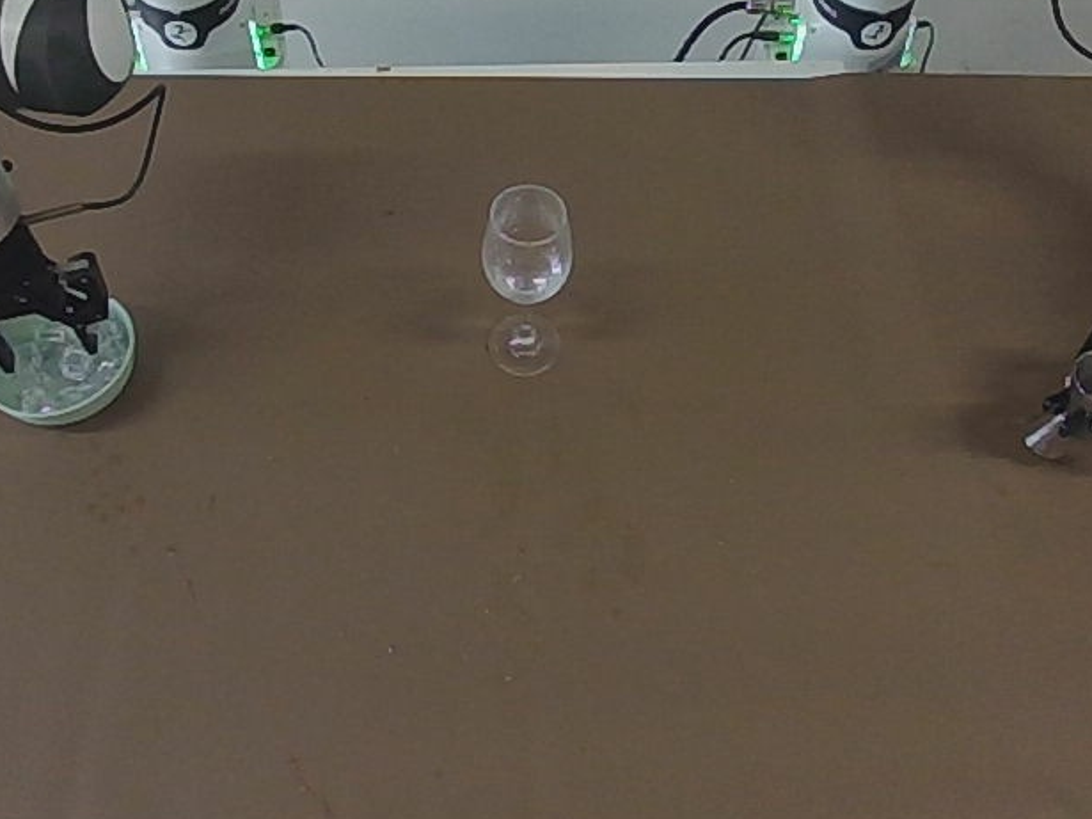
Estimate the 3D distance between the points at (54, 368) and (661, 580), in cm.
57.0
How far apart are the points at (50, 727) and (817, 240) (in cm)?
81.4
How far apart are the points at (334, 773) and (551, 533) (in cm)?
25.1
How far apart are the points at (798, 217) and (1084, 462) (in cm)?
35.5
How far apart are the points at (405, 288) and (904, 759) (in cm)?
59.5
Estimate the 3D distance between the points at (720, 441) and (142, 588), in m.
0.509
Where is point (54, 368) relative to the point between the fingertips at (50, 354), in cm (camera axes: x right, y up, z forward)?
-1.3, -1.5, 3.6
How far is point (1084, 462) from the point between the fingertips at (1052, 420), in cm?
8.5
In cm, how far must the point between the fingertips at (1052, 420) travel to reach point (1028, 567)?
12.5
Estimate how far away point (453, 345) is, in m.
1.037
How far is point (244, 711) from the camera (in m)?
0.839
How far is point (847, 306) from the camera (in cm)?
107.3
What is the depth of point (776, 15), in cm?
143.7
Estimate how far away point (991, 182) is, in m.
1.166
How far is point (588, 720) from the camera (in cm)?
84.1
